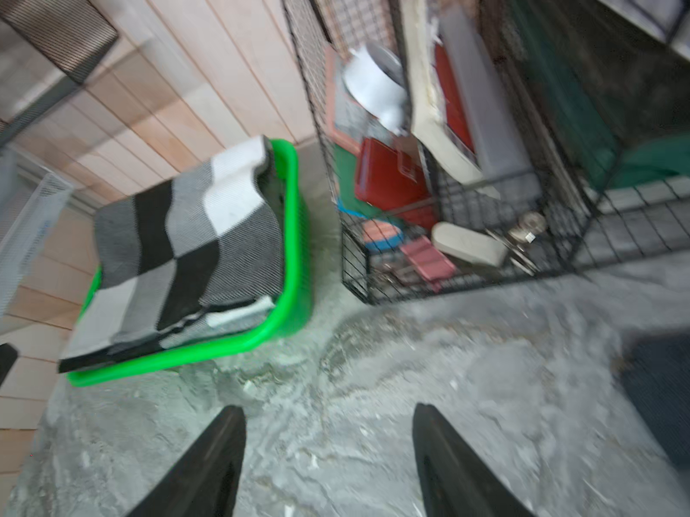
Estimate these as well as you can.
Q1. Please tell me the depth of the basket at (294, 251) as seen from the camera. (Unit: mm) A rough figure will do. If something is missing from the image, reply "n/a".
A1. 307 millimetres

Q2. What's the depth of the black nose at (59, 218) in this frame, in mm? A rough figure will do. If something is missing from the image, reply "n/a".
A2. n/a

